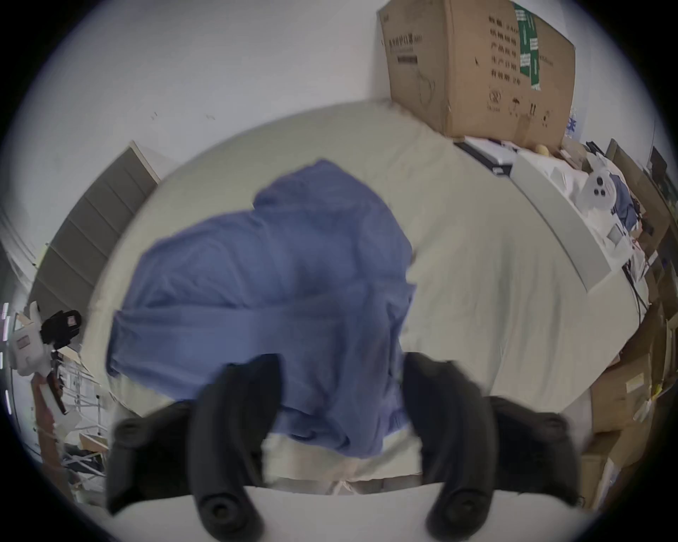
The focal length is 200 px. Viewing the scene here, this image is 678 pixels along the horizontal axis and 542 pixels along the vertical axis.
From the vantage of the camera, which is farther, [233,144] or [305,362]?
[233,144]

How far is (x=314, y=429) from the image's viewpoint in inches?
5.89

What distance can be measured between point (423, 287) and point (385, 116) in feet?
2.095

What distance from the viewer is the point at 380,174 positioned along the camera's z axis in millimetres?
332

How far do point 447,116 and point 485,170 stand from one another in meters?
0.200

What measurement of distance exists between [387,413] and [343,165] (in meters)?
0.406

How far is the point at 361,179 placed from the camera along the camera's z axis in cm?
33.0

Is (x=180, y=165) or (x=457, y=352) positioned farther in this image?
(x=180, y=165)

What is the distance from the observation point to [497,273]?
0.196 metres

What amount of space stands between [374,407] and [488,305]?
0.528ft

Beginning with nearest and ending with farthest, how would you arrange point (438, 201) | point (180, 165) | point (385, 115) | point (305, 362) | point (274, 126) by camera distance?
point (305, 362)
point (438, 201)
point (385, 115)
point (274, 126)
point (180, 165)

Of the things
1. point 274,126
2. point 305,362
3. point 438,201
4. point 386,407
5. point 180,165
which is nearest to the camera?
point 386,407

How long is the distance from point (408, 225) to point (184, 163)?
4.396 feet

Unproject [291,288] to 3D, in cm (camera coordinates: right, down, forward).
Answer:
(-5.7, 2.1, 23.9)

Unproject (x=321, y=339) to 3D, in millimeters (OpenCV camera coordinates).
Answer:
(-18, 72, 203)

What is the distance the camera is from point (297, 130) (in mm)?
575

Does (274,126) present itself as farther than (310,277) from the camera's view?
Yes

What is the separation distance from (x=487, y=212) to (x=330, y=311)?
27.6cm

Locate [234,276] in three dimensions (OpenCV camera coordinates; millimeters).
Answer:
(-145, 8, 257)

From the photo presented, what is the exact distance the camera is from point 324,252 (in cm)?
24.4

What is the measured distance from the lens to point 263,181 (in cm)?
39.8

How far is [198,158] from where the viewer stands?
2.568 ft

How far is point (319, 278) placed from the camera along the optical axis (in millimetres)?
235
